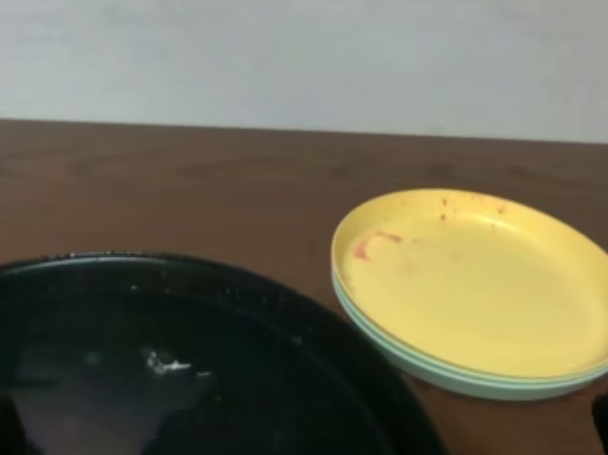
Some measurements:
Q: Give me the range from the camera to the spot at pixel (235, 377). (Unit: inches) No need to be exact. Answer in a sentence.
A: The spot at pixel (235, 377) appears at a camera distance of 13 in.
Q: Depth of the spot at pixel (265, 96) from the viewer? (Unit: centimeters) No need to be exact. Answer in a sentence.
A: Seen from the camera, the spot at pixel (265, 96) lies at a depth of 60 cm.
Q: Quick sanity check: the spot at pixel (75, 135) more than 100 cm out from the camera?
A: No.
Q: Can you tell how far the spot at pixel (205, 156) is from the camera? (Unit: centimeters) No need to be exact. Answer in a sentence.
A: The depth of the spot at pixel (205, 156) is 56 cm.
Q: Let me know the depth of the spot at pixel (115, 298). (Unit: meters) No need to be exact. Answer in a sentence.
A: The distance from the camera to the spot at pixel (115, 298) is 0.37 m.
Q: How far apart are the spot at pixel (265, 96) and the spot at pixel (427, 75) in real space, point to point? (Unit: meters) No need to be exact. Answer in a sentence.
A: The vector from the spot at pixel (265, 96) to the spot at pixel (427, 75) has a length of 0.16 m.
